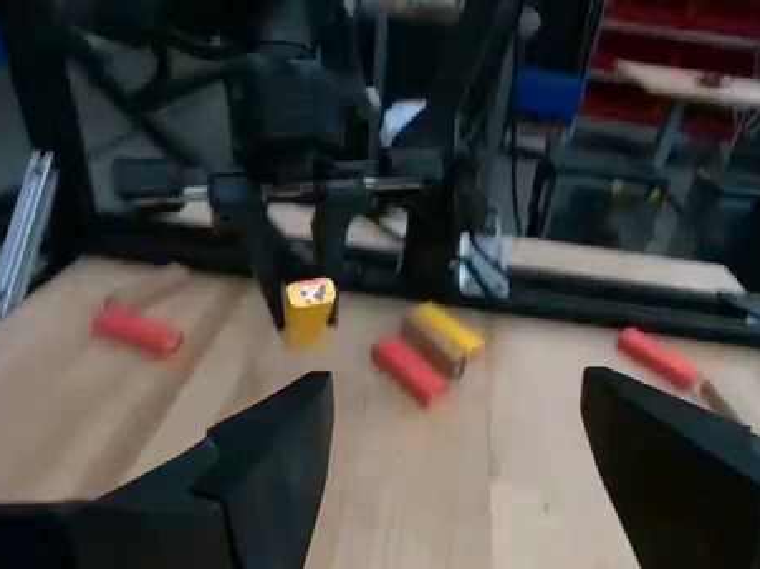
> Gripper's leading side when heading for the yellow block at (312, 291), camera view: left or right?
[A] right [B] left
[B]
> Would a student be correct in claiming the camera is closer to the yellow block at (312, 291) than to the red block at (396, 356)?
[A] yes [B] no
[A]
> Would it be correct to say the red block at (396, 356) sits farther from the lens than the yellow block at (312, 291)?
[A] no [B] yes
[B]
